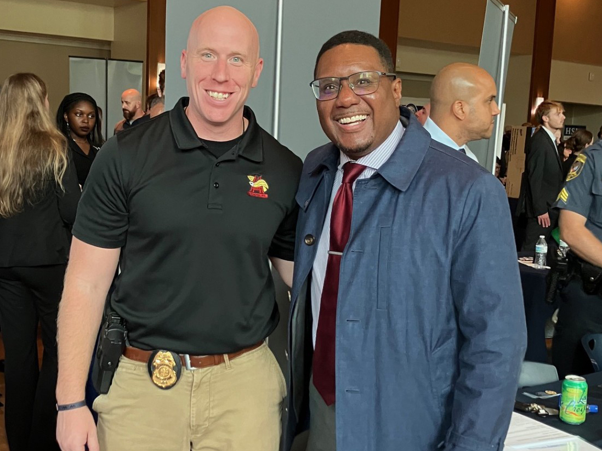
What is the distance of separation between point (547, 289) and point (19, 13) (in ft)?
25.1

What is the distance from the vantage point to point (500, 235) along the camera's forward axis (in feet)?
4.60

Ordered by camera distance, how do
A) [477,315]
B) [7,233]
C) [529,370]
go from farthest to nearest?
[7,233], [529,370], [477,315]

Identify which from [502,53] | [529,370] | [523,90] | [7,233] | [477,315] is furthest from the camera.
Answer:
[523,90]

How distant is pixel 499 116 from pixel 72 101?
9.08ft

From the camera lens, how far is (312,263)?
5.28ft

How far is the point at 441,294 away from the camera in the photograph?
1.45 meters

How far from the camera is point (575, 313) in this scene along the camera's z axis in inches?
118

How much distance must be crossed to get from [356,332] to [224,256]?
354mm

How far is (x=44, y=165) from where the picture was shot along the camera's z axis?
3.13m

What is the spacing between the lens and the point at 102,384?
1.65 meters

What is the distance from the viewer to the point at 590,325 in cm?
294

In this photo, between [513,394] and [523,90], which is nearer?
[513,394]

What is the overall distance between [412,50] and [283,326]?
396 inches

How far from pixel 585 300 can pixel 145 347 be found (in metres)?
2.04

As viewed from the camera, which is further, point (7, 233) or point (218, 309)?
point (7, 233)

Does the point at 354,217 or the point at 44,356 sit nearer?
the point at 354,217

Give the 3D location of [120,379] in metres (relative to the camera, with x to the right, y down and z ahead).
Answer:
(-0.42, 0.36, 1.64)

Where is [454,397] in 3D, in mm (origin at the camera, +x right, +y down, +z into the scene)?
(314, 351, 1455)

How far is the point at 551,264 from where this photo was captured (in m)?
3.19

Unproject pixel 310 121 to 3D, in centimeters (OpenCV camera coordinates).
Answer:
(4, -49, 336)

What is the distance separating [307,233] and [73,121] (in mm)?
3231

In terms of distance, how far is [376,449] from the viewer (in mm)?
1516
